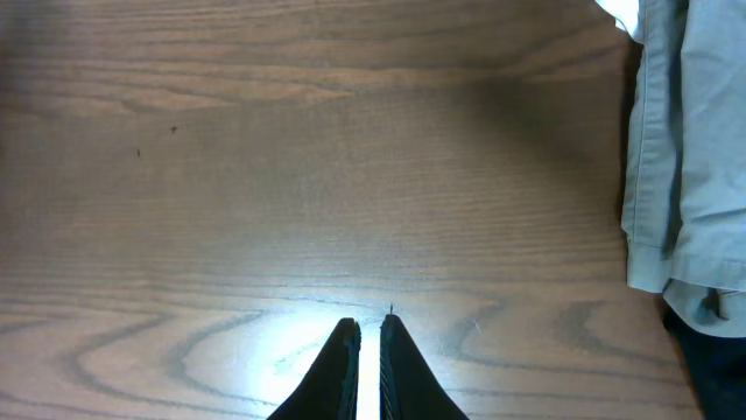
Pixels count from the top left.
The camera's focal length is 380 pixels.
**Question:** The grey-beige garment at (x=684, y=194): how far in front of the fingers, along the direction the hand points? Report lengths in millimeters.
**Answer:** That'd be 164 mm.

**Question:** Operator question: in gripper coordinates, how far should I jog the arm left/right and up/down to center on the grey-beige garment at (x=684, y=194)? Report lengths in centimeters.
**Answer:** It's 21.2 cm to the right and 2.5 cm down in the gripper's frame.

